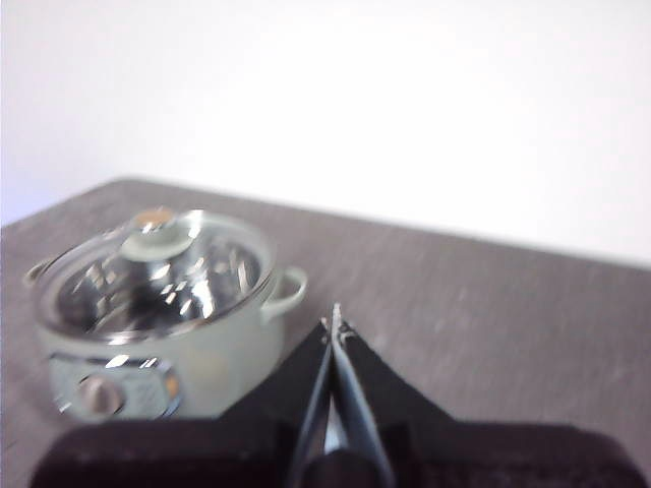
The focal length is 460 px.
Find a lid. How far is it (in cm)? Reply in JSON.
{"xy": [164, 275], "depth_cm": 56.1}
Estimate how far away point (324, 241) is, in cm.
82.7
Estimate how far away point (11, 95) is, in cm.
111.5
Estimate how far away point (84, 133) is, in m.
1.088
